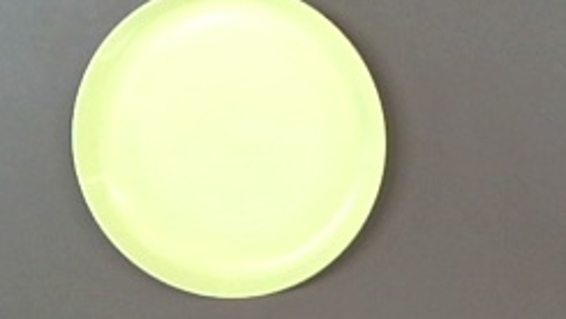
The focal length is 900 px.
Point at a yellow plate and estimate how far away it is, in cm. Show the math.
Location: (227, 125)
Opposite edges: (72, 139), (384, 139)
Apparent span = 384 − 72 = 312 px
Actual span ≈ 18.5 cm
Distance = focal length × actual span ÷ apparent span = 900 × 18.5 ÷ 312 = 53.4 cm
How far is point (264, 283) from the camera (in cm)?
54.7
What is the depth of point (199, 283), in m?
0.55
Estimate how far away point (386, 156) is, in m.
0.54
